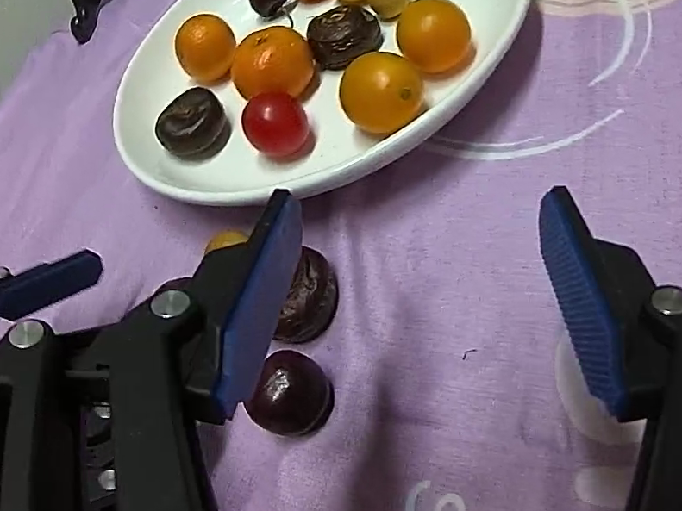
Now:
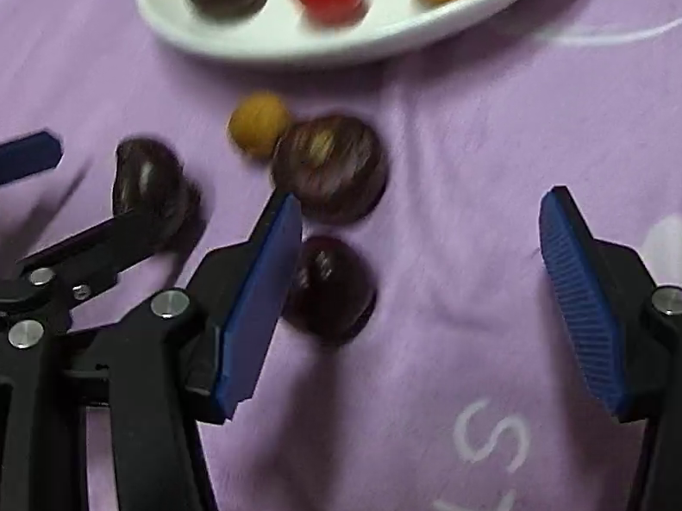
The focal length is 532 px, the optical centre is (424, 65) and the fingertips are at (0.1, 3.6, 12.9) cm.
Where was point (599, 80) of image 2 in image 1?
[522, 192]
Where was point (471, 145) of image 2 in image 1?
[409, 264]
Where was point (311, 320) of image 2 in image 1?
[275, 423]
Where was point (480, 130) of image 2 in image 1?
[417, 250]
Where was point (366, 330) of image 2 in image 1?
[325, 429]
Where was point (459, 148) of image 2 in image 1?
[398, 268]
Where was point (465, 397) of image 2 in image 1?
[411, 479]
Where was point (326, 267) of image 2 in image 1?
[283, 384]
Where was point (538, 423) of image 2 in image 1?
[473, 499]
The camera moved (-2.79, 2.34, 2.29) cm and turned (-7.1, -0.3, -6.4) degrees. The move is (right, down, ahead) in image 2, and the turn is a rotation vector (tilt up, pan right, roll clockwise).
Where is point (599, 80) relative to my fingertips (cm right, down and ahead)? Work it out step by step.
In image 1: (522, 192)
Lens distortion: small
Without the rotation = (522, 192) rotated by (7.1, 0.3, 6.4) degrees = (512, 134)
Parallax in x = 512 − 599 = -87 px
Pixels from centre = 512 − 424 = 88 px
Depth = (focal length × move right − pixels from centre × move ahead) / parallax = (532 × (-2.79) − 88 × 2.29) / (-87) = (-1484.28 − 201.52) / (-87) = -1685.8 / (-87) = 19.4 cm
Right of the camera ≈ 6.6 cm
Down from the camera ≈ 0.6 cm
From the fingertips = (right, down, depth) − fingertips = (6.6, 0.6, 19.4) − (0.1, 3.6, 12.9) = (6.5, -3.0, 6.5) cm
Between the fingers? no
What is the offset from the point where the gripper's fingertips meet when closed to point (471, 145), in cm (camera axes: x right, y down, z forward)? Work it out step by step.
In image 1: (409, 264)
Lens distortion: small
Without the rotation = (409, 264) rotated by (7.1, 0.3, 6.4) degrees = (395, 189)
Parallax in x = 395 − 471 = -76 px
Pixels from centre = 395 − 424 = -29 px
Depth = (focal length × move right − pixels from centre × move ahead) / parallax = (532 × (-2.79) − (-29) × 2.29) / (-76) = (-1484.28 − (-66.41)) / (-76) = -1417.87 / (-76) = 18.7 cm
Right of the camera = (x − centre x) × depth / focal length = (471 − 424) × 18.7 / 532 = 1.7 cm
Down from the camera = (y − centre y) × depth / focal length = (145 − 65) × 18.7 / 532 = 2.8 cm
From the fingertips = (right, down, depth) − fingertips = (1.7, 2.8, 18.7) − (0.1, 3.6, 12.9) = (1.6, -0.8, 5.8) cm
Between the fingers? no
